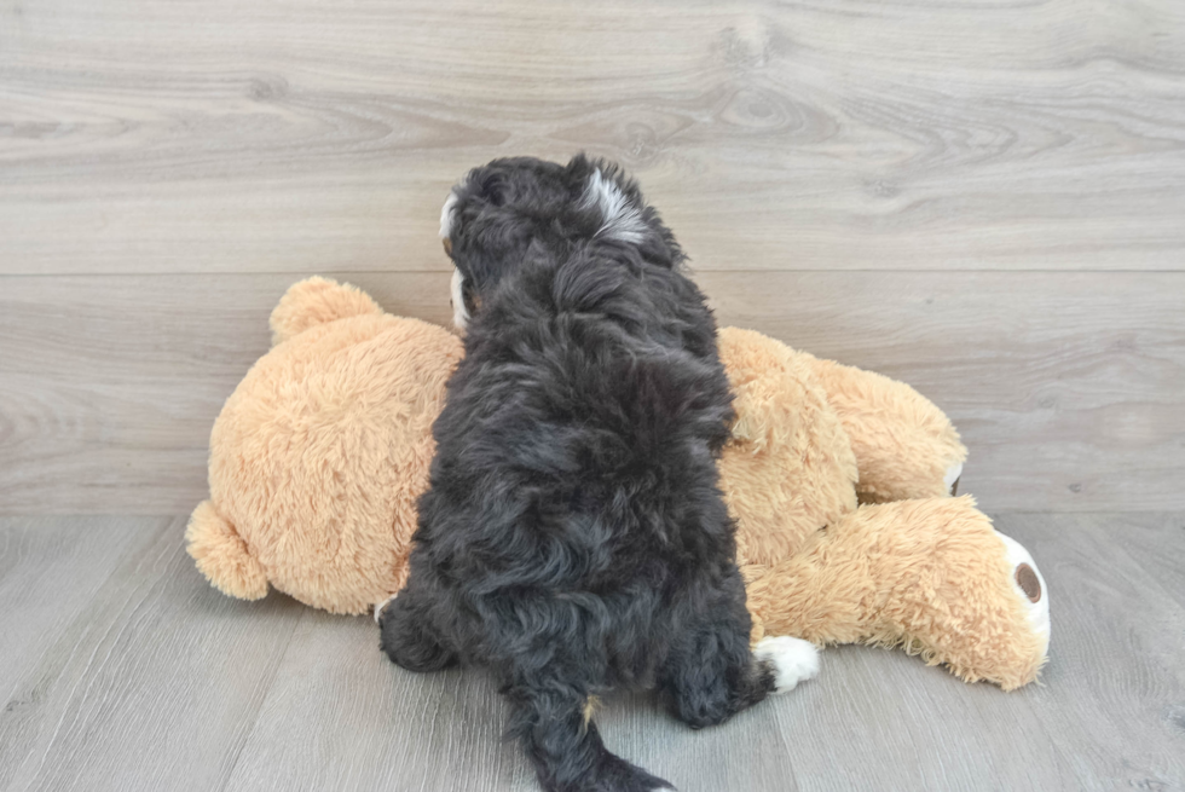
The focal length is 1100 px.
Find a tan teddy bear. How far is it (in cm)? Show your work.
Pixel: (779, 490)
Edges: (211, 435), (1033, 562)
Apparent size = √((1033 - 211)² + (562 - 435)²) = 832 px
Physical size ≈ 58.0 cm
Distance = focal length · physical size / apparent size = 1100 · 58.0 / 832 = 76.7 cm
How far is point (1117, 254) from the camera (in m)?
0.86
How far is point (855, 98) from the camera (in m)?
0.81
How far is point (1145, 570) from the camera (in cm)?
86.1
